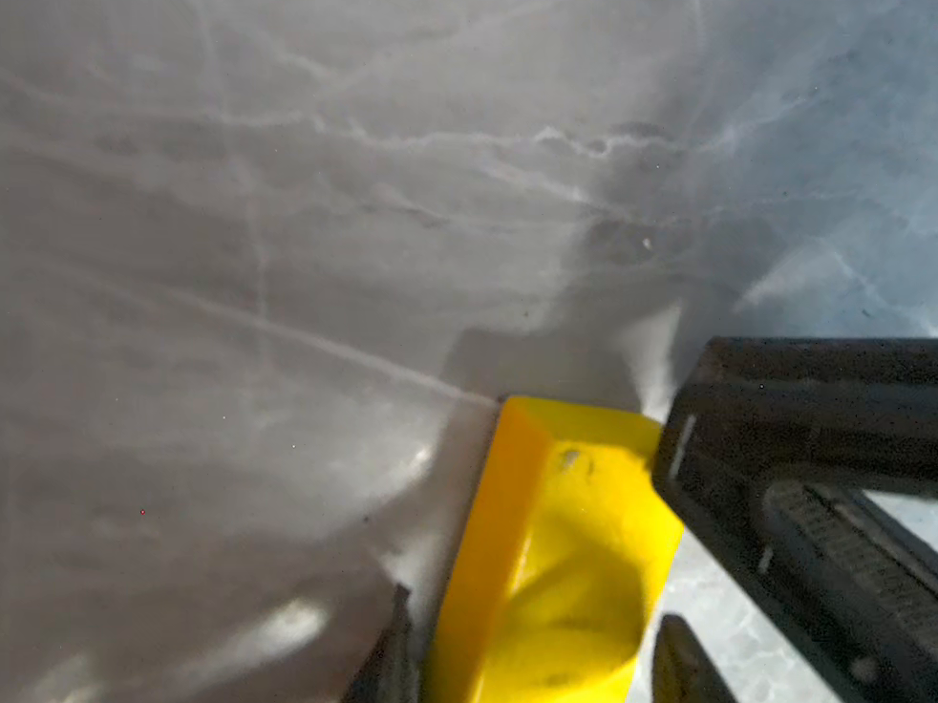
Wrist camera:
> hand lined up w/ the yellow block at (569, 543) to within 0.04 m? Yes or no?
Yes
